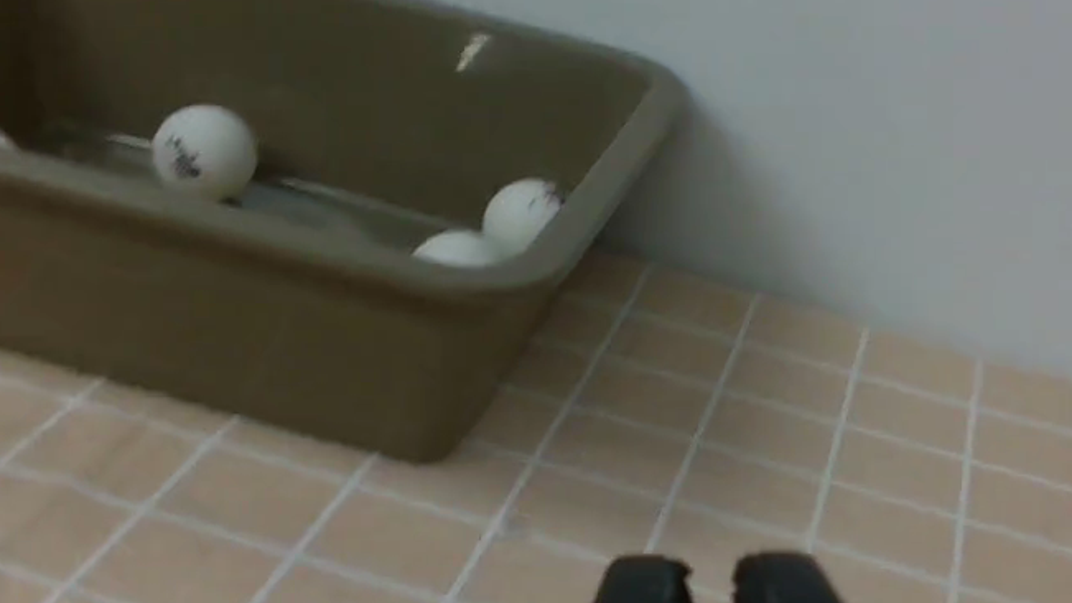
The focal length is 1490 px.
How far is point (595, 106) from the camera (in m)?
0.609
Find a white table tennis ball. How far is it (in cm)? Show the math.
Pixel: (201, 140)
Endpoints: (152, 153), (256, 153)
Apparent size = 256 - 152 = 104 px
Real size: about 4.1 cm
Depth = focal length * real size / apparent size = 1490 * 4.1 / 104 = 58.7 cm
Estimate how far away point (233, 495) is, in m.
0.471
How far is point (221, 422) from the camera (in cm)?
50.3
